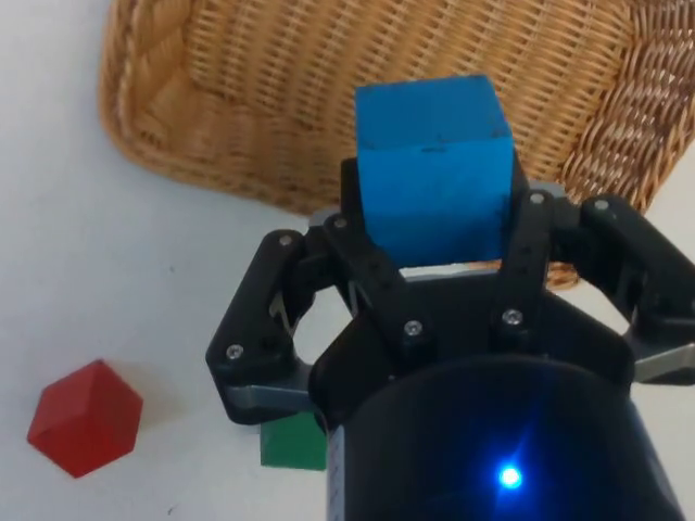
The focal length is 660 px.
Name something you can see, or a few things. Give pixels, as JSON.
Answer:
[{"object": "blue cube", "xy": [434, 167]}]

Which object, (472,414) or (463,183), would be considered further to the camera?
(463,183)

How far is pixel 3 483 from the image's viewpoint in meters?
0.53

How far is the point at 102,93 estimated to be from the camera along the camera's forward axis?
30.1 centimetres

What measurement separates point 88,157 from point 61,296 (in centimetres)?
10.4

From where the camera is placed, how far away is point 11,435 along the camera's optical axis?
500 mm

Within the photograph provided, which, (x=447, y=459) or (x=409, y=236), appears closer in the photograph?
(x=447, y=459)

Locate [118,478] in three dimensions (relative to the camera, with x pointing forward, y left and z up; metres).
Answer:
(0.541, 0.188, -0.168)

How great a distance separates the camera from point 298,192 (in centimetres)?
35.2

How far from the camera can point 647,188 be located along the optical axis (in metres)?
0.38

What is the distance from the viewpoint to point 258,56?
1.166ft

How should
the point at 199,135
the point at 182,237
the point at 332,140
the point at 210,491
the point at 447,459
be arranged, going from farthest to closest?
the point at 210,491
the point at 182,237
the point at 332,140
the point at 199,135
the point at 447,459

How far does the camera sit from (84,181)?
393mm

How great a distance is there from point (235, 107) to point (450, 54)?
123 mm

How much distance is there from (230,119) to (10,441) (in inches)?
12.49

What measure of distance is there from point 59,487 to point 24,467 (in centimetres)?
3.5

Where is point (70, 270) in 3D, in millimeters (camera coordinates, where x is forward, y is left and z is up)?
(426, 179, 1)

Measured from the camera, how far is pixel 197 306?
0.46m
